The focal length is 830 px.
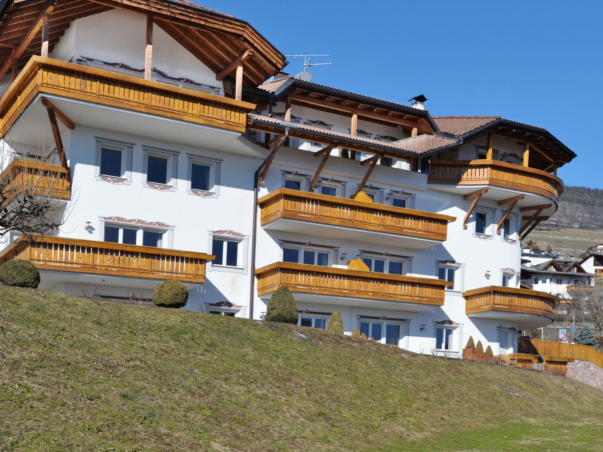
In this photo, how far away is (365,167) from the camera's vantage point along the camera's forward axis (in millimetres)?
44373

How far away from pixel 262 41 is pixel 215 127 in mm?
4783

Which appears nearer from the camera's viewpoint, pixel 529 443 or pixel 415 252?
pixel 529 443

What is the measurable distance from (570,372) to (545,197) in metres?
10.1

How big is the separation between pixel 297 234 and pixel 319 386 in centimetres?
1555

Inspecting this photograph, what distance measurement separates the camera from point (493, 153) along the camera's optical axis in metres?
48.9

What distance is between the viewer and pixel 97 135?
3600 centimetres

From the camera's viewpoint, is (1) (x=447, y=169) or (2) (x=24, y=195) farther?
(1) (x=447, y=169)

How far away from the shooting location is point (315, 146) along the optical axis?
43.8 meters

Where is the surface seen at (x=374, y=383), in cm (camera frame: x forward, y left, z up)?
(2935, -258, -558)

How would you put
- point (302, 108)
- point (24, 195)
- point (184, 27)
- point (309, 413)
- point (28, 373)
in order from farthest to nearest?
point (302, 108) → point (184, 27) → point (24, 195) → point (309, 413) → point (28, 373)

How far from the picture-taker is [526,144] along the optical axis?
48.8 metres

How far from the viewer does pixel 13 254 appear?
110 feet

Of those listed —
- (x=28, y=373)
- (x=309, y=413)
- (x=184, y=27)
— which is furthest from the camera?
(x=184, y=27)

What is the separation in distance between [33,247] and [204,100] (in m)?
9.56

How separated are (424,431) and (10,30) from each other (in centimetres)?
2382

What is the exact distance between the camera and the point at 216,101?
3610cm

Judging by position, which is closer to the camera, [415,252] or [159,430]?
[159,430]

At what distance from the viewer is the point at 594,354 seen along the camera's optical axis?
46224mm

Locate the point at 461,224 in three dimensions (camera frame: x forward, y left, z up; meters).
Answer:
(47.35, -9.21, 0.09)

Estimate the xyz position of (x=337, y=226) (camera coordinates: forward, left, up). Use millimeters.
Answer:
(40575, -1776, -35)

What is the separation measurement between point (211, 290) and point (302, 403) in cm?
1413

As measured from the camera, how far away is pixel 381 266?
44.4m
